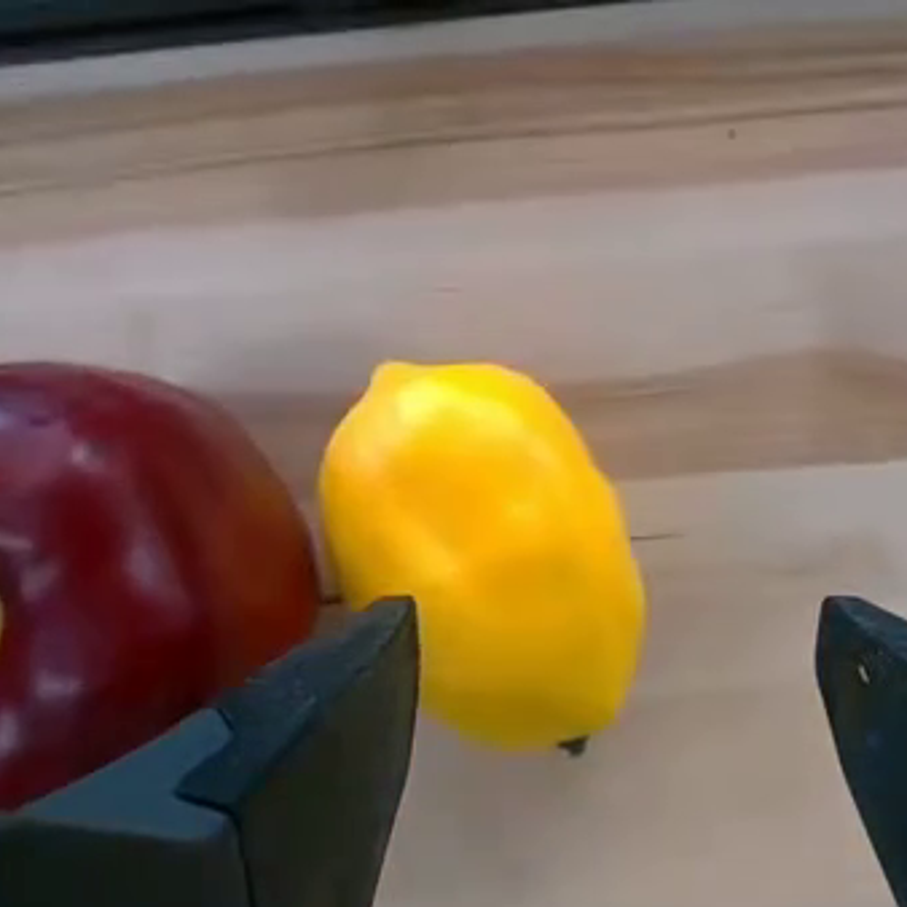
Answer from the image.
To guard the dark red apple at (x=6, y=580) against a sideways collision with the yellow lemon at (x=487, y=554), on which side of the dark red apple at (x=6, y=580) should a bumper go, left or right?
Answer:
right
Of the dark red apple at (x=6, y=580) or the yellow lemon at (x=487, y=554), which would a right-moving sweep hit last?
Answer:
the yellow lemon
